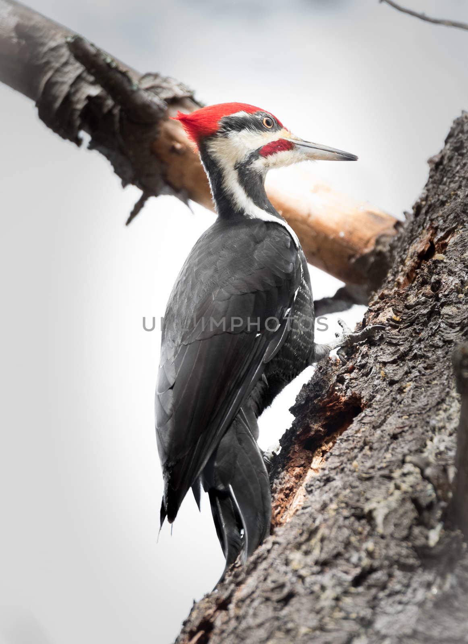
Camera-to-bird at (235, 328) range?
roughly 63.0 cm
Is pixel (251, 504) more remote from the camera than pixel (168, 98)?
no
If I drew a straight line from the bird at (235, 328) to pixel (168, 98), how long would it be?
roughly 35.9 cm
